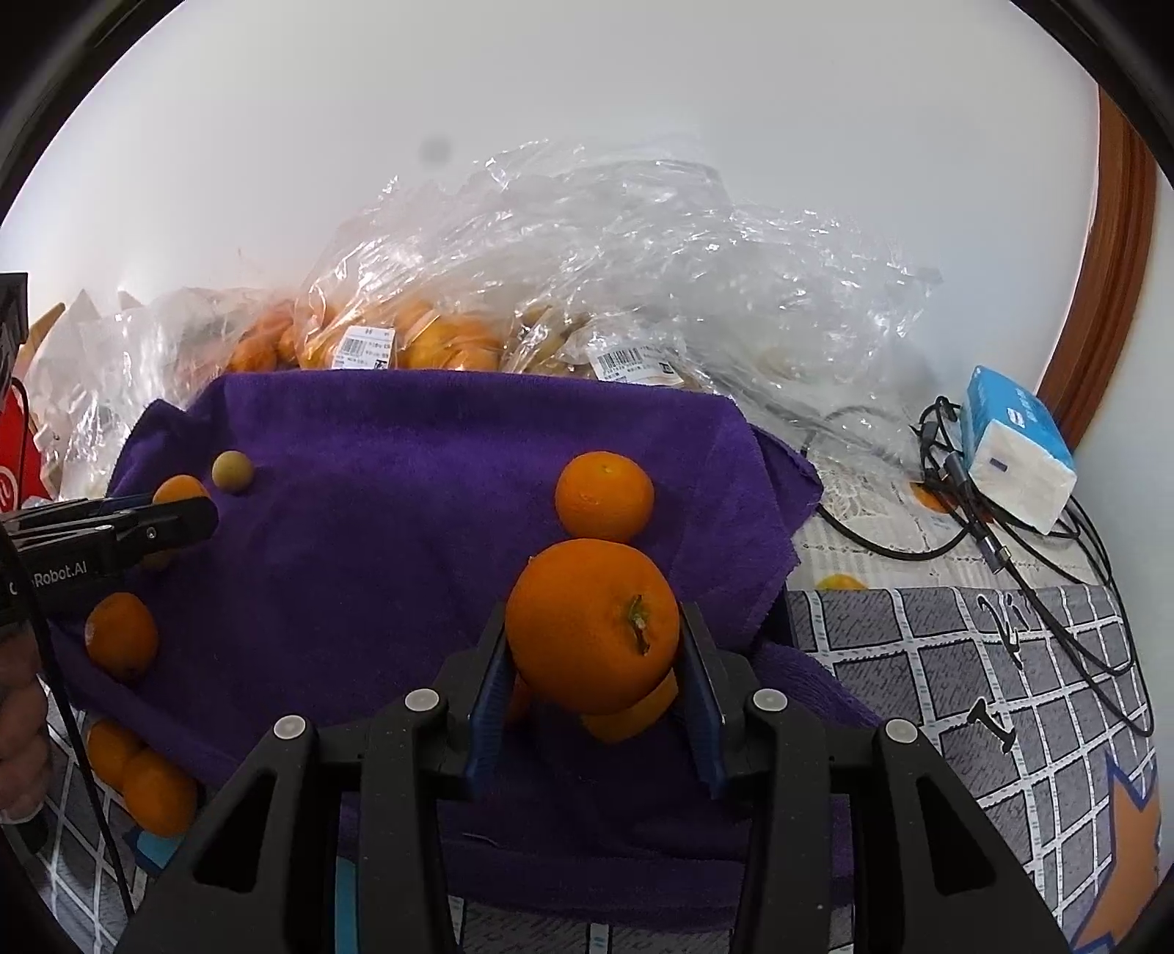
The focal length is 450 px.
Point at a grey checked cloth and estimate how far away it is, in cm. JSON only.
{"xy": [954, 661], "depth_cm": 14.1}
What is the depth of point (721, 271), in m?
0.24
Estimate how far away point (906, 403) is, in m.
0.32
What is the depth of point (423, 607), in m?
0.16
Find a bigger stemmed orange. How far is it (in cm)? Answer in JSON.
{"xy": [592, 624], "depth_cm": 9.3}
